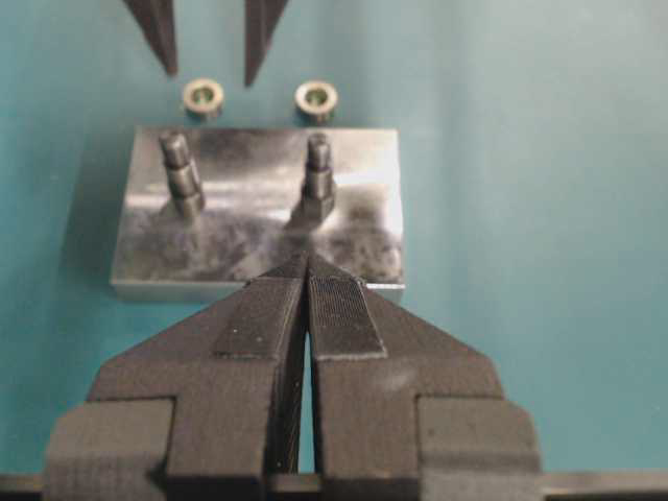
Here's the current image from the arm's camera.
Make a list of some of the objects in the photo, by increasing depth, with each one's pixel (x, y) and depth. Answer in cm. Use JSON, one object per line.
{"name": "silver metal block", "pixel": [251, 221], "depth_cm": 34.3}
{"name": "metal ring nut", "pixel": [317, 100], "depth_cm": 40.6}
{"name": "metal ring nut", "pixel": [203, 98], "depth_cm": 40.7}

